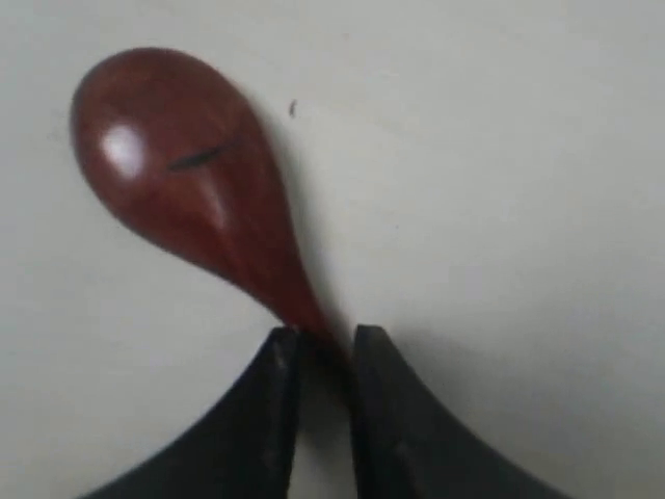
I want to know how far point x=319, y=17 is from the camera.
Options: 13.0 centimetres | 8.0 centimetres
13.0 centimetres
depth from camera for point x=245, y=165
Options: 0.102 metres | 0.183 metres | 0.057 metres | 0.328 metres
0.102 metres
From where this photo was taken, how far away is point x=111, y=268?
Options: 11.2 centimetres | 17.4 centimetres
11.2 centimetres
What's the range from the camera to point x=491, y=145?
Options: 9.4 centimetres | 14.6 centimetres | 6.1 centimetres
14.6 centimetres
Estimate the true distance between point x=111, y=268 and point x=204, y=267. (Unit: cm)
2.2 centimetres
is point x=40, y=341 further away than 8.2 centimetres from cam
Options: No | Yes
Yes
